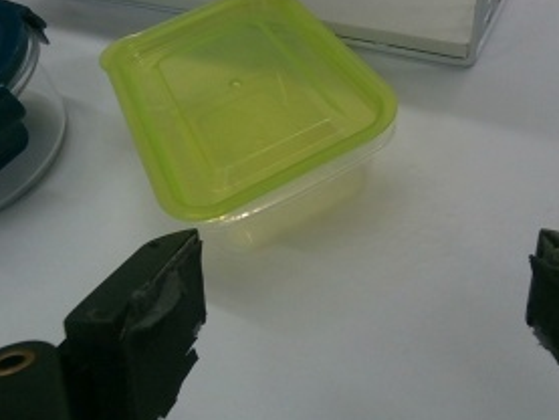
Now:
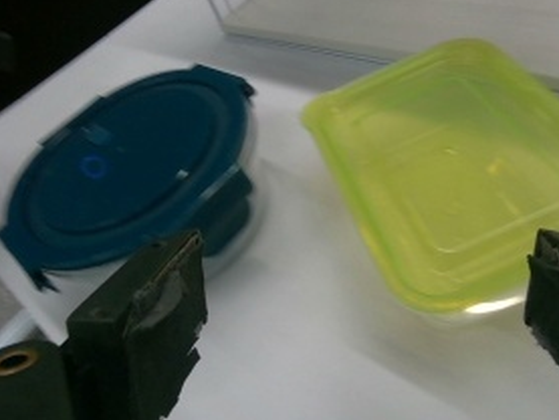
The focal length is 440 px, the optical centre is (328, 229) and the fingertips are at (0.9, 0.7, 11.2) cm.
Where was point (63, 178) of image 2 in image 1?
out of view
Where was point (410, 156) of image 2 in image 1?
[201, 91]
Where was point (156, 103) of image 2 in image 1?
out of view
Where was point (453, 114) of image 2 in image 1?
[245, 53]
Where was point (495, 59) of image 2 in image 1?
[287, 4]
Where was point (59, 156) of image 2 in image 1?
out of view
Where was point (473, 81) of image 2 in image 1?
[267, 25]
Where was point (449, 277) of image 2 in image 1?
[220, 190]
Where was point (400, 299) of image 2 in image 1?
[171, 214]
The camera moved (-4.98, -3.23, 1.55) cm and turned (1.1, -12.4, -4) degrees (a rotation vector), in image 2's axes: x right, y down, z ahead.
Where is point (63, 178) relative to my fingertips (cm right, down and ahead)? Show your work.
In image 1: out of view, so can't triangulate
Depth by eye ~ 24.4 cm
Right of the camera = (x - centre x) * depth / focal length = (63 - 328) * 24.4 / 440 = -14.7 cm
Down from the camera = (y - centre y) * depth / focal length = (178 - 229) * 24.4 / 440 = -2.8 cm
From the fingertips = (right, down, depth) - fingertips = (-14.7, -2.8, 24.4) - (0.9, 0.7, 11.2) = (-15.6, -3.5, 13.2) cm
Would closing now pinch that exact spot? no
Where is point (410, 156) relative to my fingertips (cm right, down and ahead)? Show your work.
In image 1: (201, 91)
Lens distortion: small
Corrected for the turn = (201, 91) rotated by (-1.1, 12.4, 4) degrees = (309, 100)
Disparity in x = 309 - 410 = -101 px
Pixels from centre = 309 - 328 = -19 px
Depth = (focal length * move right - pixels from centre * move ahead) / disparity = (440 * (-4.98) - (-19) * 1.55) / (-101) = (-2191.2 - (-29.45)) / (-101) = -2161.75 / (-101) = 21.4 cm
Right of the camera = (x - centre x) * depth / focal length = (410 - 328) * 21.4 / 440 = 4.0 cm
Down from the camera = (y - centre y) * depth / focal length = (156 - 229) * 21.4 / 440 = -3.6 cm
From the fingertips = (right, down, depth) - fingertips = (4.0, -3.6, 21.4) - (0.9, 0.7, 11.2) = (3.1, -4.3, 10.2) cm
Would closing now pinch that exact spot? no
